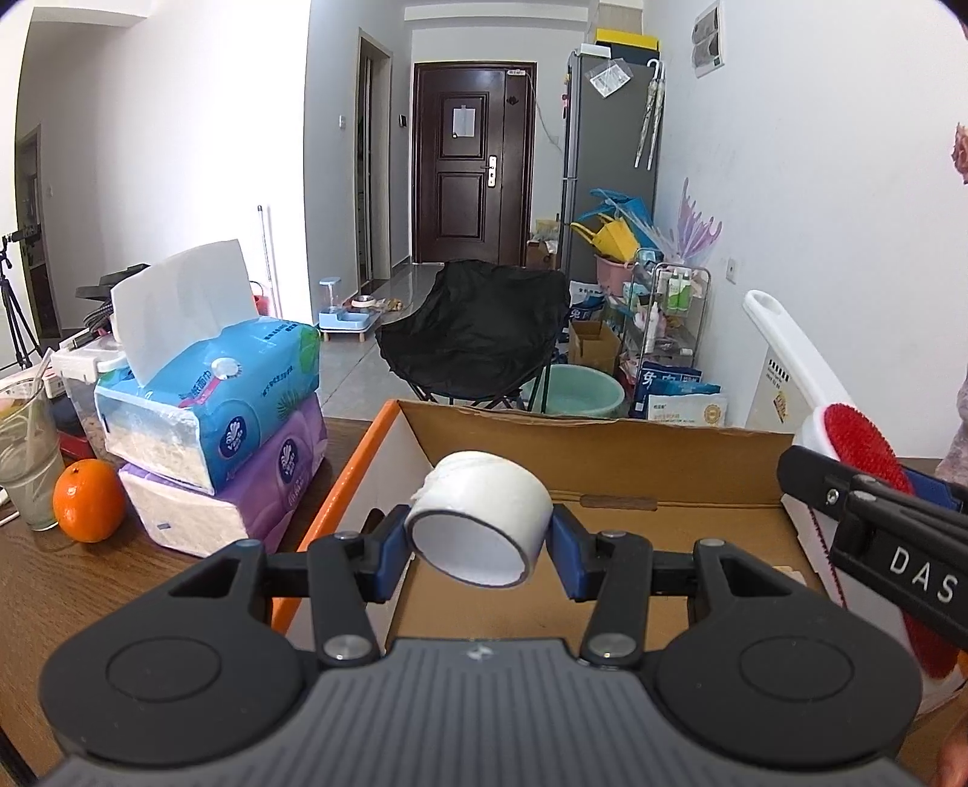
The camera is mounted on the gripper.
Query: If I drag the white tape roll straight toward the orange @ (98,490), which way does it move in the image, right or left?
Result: left
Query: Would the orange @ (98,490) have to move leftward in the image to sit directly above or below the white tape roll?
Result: no
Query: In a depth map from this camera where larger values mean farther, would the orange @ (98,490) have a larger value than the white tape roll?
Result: yes
